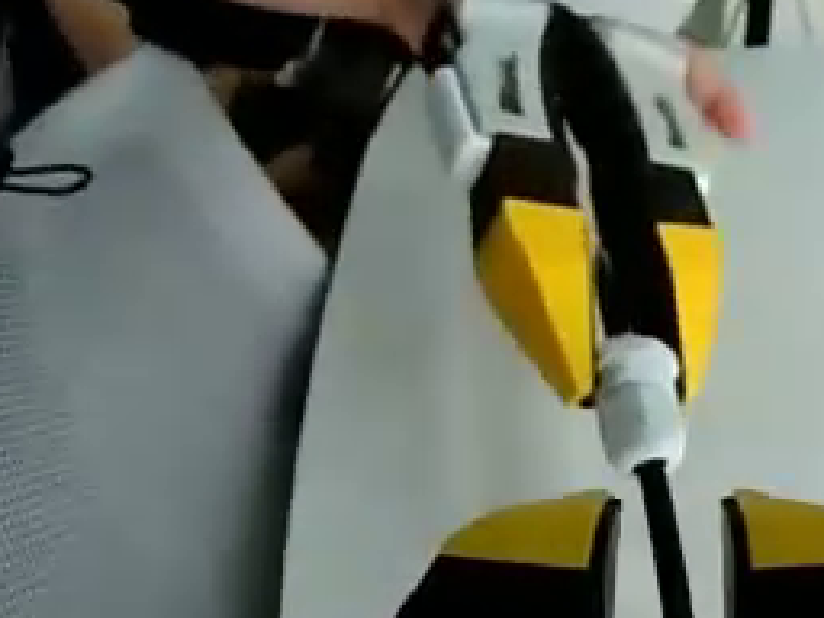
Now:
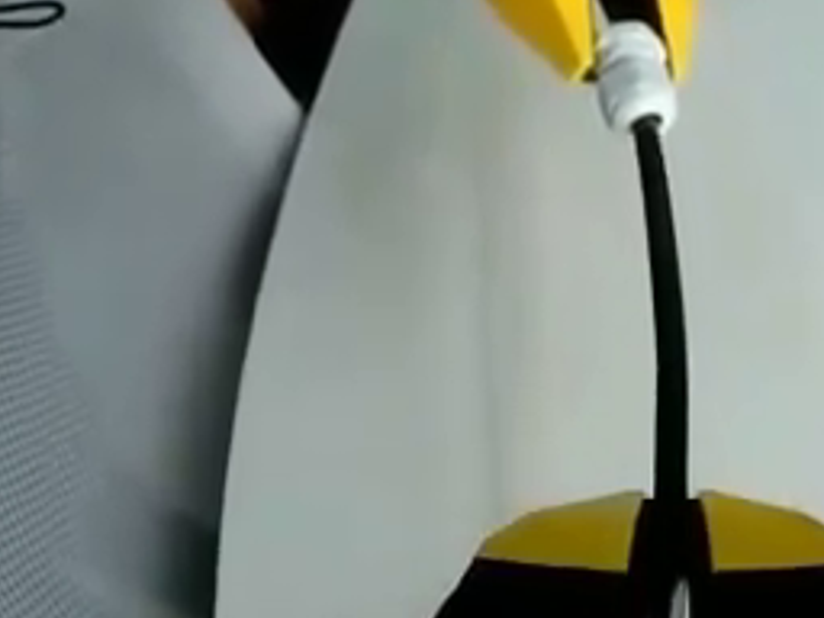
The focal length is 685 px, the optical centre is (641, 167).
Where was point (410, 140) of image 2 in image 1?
[438, 292]
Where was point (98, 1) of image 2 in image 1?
[121, 161]
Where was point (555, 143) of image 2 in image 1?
hidden
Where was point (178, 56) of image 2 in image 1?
[204, 211]
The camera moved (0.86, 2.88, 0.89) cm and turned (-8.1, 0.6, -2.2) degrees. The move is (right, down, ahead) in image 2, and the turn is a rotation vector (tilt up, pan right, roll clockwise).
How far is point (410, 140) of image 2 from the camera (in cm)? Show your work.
In image 1: (438, 292)
Lens distortion: too large to triangulate
Estimated depth ≈ 36.7 cm
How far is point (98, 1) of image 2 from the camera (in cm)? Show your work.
In image 1: (121, 161)
Lens distortion: too large to triangulate
Estimated depth ≈ 24.1 cm
